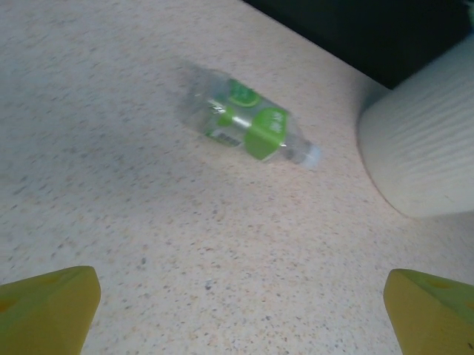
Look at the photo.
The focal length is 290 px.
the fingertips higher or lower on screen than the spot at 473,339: higher
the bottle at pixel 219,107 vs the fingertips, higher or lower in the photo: higher
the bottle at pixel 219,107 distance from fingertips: 21 centimetres
